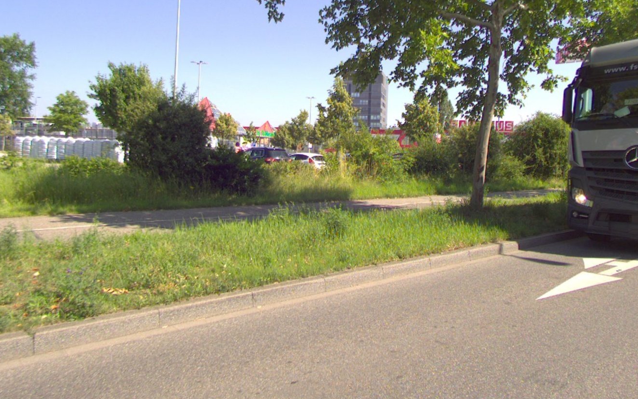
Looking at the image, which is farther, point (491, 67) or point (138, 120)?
point (138, 120)

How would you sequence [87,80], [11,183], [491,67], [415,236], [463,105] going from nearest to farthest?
1. [415,236]
2. [491,67]
3. [11,183]
4. [463,105]
5. [87,80]

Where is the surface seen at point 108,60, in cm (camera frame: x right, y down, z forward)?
(-1499, -946, 3306)

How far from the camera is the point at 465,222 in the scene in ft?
29.1

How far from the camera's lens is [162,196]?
13633mm

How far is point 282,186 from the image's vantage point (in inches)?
633

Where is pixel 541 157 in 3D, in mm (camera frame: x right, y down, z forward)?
(12366, -2284, 27130)

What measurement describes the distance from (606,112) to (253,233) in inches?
256

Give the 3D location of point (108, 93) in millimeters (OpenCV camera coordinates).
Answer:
(-14599, -7059, 32342)

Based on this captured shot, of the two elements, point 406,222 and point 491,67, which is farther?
point 491,67

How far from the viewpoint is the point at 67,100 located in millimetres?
54427

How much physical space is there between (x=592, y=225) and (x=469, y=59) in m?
6.26

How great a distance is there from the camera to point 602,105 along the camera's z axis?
9.88 meters

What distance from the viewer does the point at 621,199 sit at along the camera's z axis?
333 inches

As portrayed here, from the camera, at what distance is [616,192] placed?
8.60 metres

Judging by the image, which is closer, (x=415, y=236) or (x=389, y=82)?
(x=415, y=236)

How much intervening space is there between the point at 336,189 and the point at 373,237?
31.7 ft

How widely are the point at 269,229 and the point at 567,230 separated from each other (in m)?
6.12

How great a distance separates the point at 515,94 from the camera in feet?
42.5

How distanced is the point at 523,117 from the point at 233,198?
21774mm

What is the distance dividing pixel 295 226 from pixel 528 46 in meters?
8.08

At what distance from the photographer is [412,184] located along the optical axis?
19843 millimetres

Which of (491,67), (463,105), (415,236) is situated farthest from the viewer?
(463,105)
